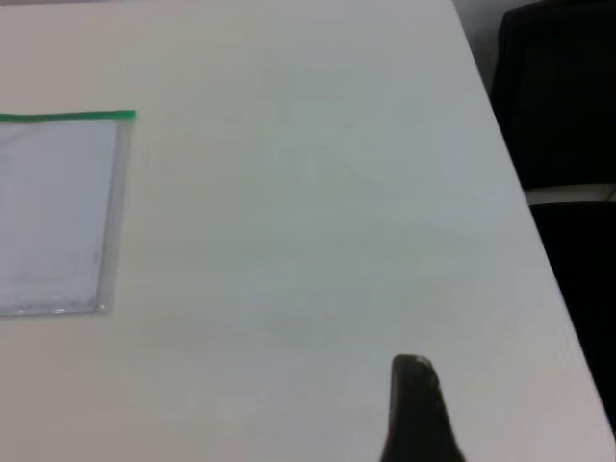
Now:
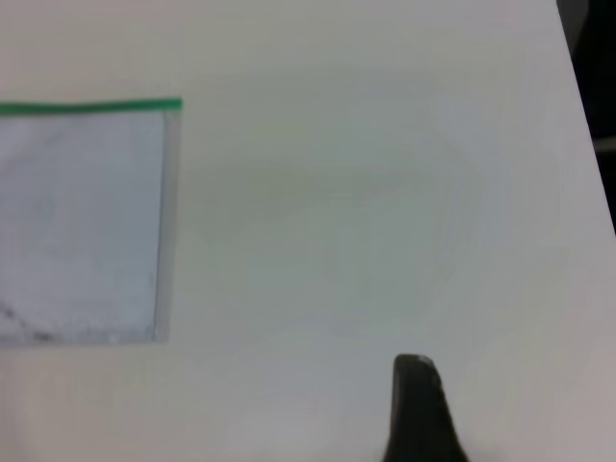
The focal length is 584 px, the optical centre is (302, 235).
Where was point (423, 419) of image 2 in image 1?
on the gripper
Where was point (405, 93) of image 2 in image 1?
[337, 108]
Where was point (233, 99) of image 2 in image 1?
[182, 111]
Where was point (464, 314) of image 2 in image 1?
[394, 283]
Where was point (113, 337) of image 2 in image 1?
[53, 310]
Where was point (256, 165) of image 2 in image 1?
[202, 163]
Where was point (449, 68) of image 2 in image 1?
[375, 90]
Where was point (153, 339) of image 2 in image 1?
[94, 311]
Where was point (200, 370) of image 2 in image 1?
[139, 338]
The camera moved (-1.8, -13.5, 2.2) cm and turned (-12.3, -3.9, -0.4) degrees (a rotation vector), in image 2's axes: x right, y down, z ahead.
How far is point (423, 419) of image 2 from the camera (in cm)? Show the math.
Match in image 1: it moves with the camera, so can't triangulate
Depth ≈ 9.8 cm
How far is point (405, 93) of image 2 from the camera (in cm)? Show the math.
Match in image 1: (337, 108)
Lens distortion: small
Without the rotation = (337, 108) rotated by (12.3, 3.9, 0.4) degrees = (383, -33)
Parallax in y = -33 - 93 = -126 px
Pixels from centre = -33 - 235 = -268 px
Depth = (focal length * move down - pixels from centre * move ahead) / parallax = (584 * (-13.5) - (-268) * 2.2) / (-126) = (-7884 - (-589.6)) / (-126) = -7294.4 / (-126) = 57.9 cm
